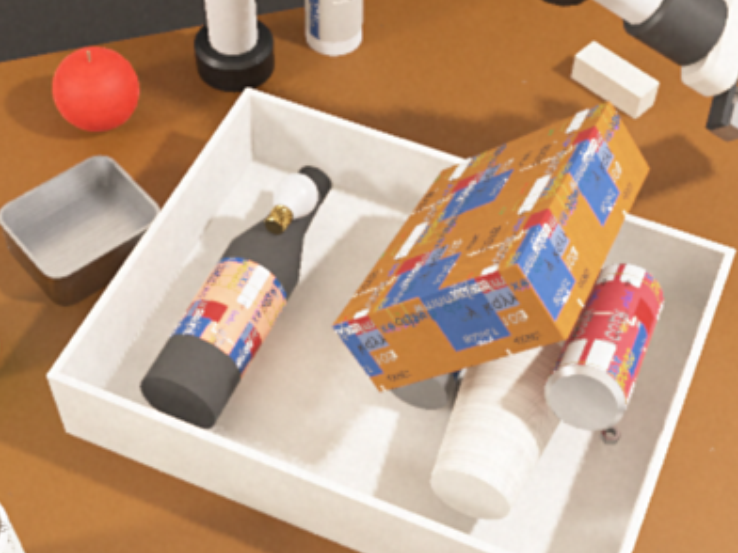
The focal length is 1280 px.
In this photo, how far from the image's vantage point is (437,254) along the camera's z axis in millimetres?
831

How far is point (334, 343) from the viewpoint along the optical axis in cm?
97.2

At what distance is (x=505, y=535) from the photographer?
2.879ft

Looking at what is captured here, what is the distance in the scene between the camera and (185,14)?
4.565ft

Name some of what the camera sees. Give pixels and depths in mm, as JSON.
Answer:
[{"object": "box", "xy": [496, 252], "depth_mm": 775}, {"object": "can", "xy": [605, 348], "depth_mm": 825}]

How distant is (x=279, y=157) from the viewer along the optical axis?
1073 mm

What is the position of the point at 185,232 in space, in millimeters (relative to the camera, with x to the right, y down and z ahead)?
(-142, -34, 997)

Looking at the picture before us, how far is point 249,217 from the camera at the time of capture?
1045 mm

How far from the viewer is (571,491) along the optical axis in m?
0.899

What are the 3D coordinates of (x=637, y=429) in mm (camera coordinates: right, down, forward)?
(196, 112, 930)

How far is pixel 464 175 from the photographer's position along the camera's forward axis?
93.6cm
